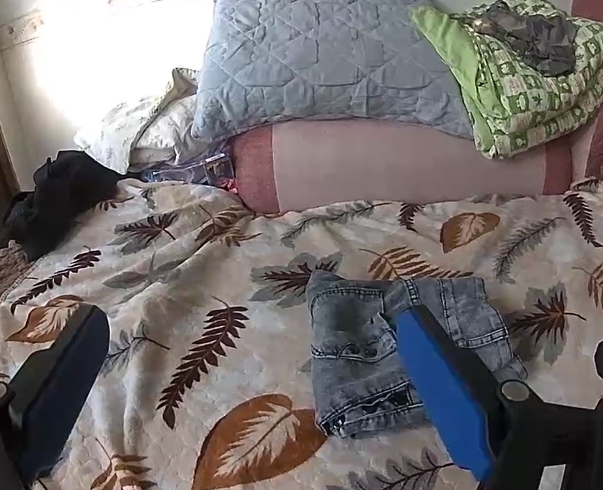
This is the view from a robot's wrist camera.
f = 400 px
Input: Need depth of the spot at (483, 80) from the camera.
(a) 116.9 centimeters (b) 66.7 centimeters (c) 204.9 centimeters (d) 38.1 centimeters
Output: b
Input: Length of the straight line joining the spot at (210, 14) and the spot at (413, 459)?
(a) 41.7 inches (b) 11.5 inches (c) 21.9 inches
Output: a
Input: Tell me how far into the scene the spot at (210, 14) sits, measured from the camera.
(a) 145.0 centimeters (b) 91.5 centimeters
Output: b
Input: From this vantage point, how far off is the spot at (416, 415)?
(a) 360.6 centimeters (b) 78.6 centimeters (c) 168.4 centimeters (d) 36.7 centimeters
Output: d
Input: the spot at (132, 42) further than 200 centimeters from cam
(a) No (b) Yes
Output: a
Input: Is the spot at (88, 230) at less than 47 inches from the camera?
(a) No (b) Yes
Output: b
